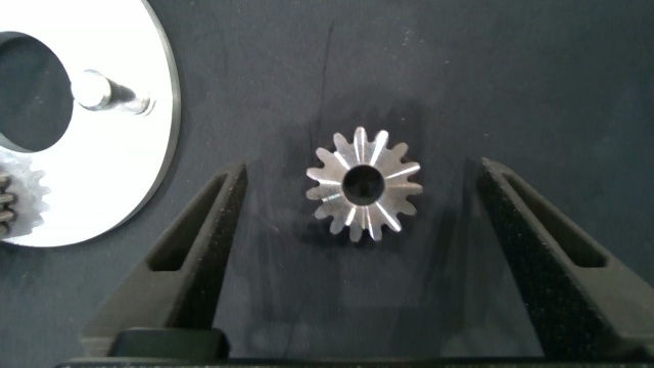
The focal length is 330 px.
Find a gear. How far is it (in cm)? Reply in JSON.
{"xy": [364, 188], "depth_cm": 13.2}
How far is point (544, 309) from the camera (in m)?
0.086
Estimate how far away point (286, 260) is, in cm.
15.3
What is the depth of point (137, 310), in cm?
6.8
